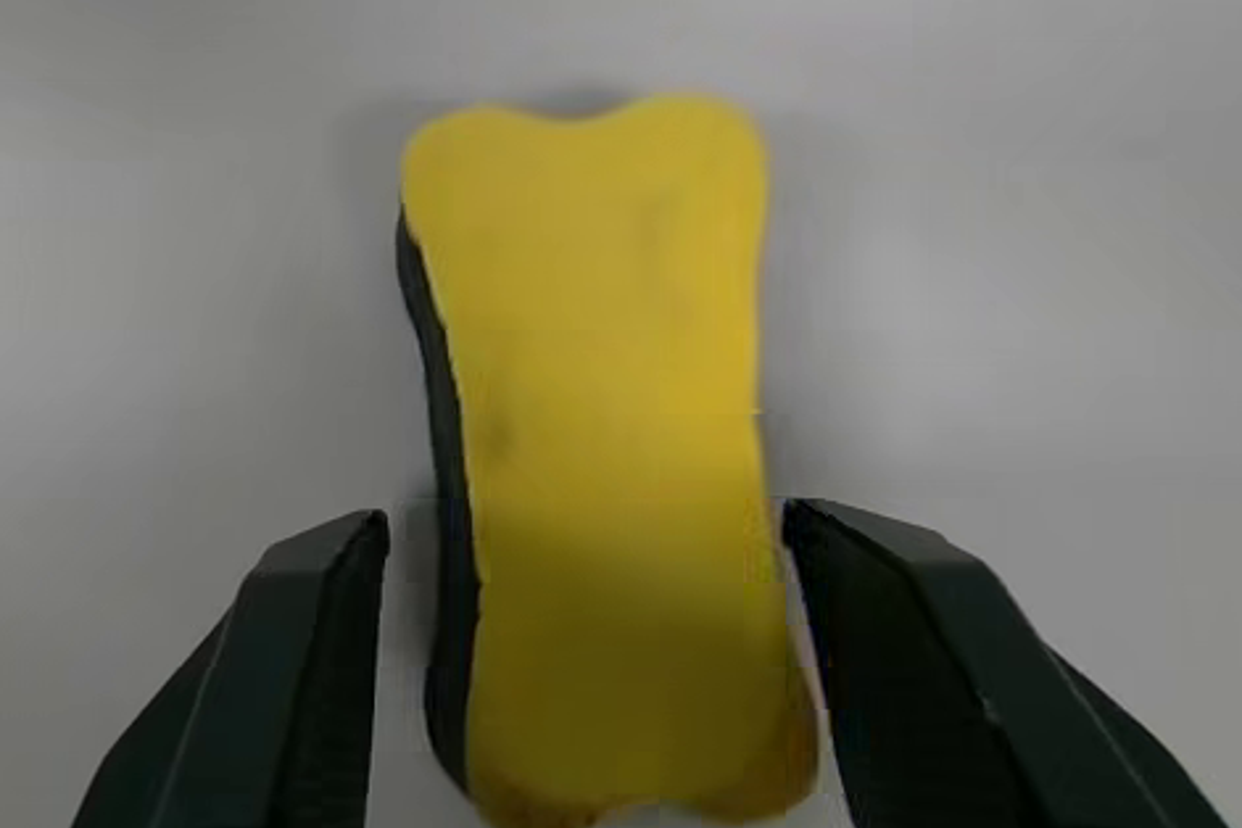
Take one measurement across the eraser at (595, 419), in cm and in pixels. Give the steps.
Physical span ~ 6.7 cm
Edges: (570, 119), (629, 810)
Span in pixels = sqrt((629 - 570)**2 + (810 - 119)**2) = 694 px
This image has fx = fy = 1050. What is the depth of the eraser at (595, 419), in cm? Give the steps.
Distance = focal length * physical span / span in pixels = 1050 * 6.7 / 694 = 10.1 cm
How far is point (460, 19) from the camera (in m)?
0.123
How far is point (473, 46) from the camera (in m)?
0.123
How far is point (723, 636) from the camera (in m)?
0.096
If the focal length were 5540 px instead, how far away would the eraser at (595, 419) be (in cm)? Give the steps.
Distance = focal length * physical span / span in pixels = 5540 * 6.7 / 694 = 53.5 cm
